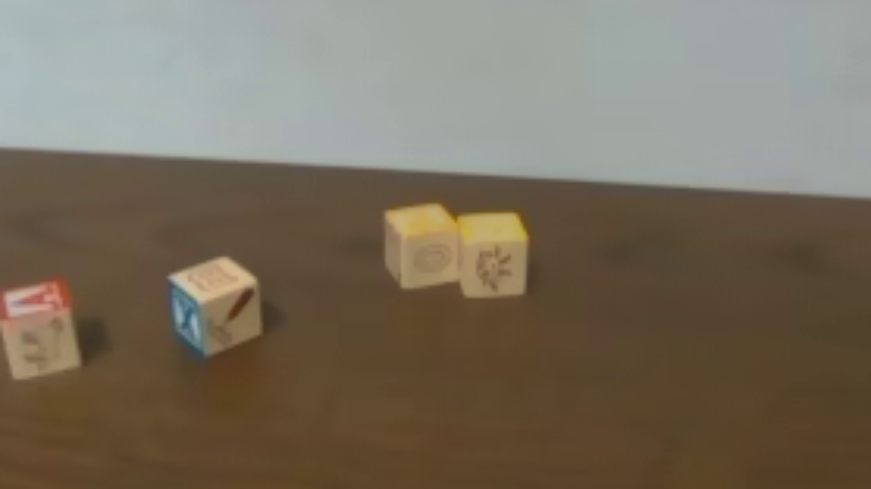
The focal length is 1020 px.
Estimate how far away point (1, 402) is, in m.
0.419
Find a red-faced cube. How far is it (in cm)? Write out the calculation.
Location: (39, 327)
Edges: (28, 285), (47, 374)
Size in pixels = √((47 − 28)² + (374 − 285)²) = 91 px
Real size ≈ 3.9 cm
Depth = focal length × real size / size in pixels = 1020 × 3.9 / 91 = 43.7 cm
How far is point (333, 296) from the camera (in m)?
0.487
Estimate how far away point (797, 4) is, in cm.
51.4
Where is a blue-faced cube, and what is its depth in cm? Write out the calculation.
Location: (214, 308)
Edges: (174, 319), (257, 292)
Size in pixels = √((257 − 174)² + (319 − 292)²) = 87 px
Real size ≈ 3.8 cm
Depth = focal length × real size / size in pixels = 1020 × 3.8 / 87 = 44.6 cm
